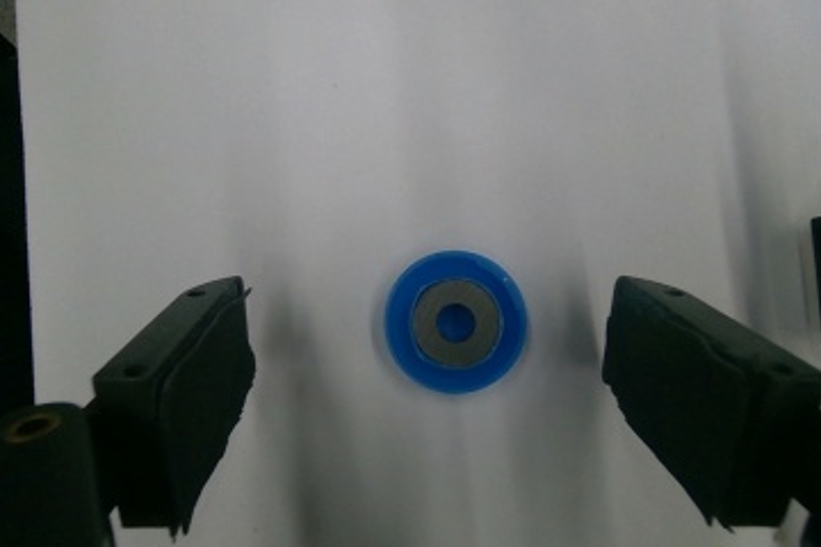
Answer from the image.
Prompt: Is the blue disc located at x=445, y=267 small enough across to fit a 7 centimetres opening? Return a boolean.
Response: True

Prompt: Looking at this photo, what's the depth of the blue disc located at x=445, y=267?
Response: 10.2 centimetres

